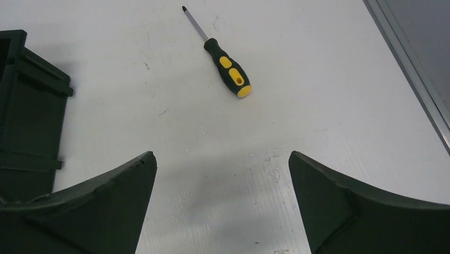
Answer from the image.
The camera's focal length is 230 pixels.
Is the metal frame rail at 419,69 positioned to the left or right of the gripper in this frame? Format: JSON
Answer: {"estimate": "right"}
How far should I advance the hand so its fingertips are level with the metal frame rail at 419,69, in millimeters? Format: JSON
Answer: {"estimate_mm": 145}
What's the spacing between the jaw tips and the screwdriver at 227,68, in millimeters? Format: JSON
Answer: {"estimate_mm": 133}
